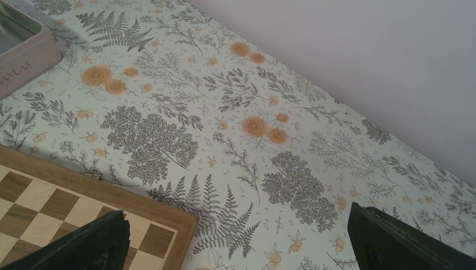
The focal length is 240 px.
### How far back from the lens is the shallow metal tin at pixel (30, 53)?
36 centimetres

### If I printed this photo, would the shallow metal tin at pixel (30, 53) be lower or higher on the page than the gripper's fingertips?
higher

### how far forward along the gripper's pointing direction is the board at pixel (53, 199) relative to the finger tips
15 centimetres

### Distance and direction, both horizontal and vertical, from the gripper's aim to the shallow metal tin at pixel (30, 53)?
left 32 centimetres / up 3 centimetres

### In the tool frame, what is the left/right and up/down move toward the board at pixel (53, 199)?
left 23 centimetres / down 12 centimetres

